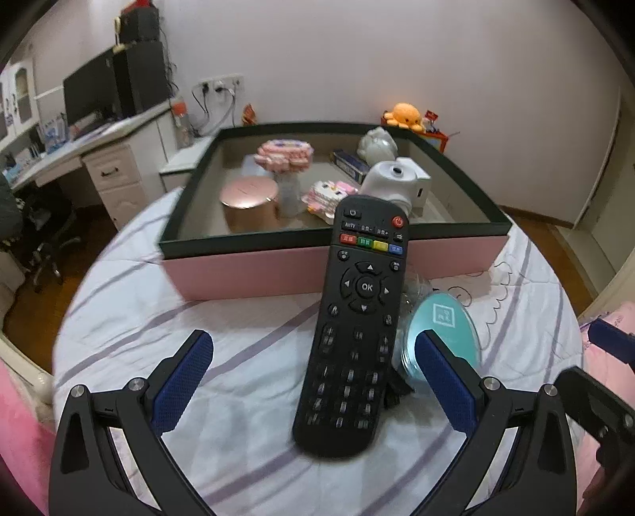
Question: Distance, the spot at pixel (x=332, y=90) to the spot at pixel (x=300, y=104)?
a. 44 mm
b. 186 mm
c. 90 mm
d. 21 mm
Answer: b

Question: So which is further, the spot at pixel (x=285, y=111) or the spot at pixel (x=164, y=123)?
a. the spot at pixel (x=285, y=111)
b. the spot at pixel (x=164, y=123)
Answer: a

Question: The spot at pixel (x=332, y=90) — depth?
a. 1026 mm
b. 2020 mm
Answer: a

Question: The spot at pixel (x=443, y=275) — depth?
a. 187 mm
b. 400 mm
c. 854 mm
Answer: a

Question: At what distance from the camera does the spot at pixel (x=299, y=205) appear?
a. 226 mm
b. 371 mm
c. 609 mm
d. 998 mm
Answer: a

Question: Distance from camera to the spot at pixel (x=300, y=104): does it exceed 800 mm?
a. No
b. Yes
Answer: b

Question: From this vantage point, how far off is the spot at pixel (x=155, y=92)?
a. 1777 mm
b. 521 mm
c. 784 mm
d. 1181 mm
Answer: c

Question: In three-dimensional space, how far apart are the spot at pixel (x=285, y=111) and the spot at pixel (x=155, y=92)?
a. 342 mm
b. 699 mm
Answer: b

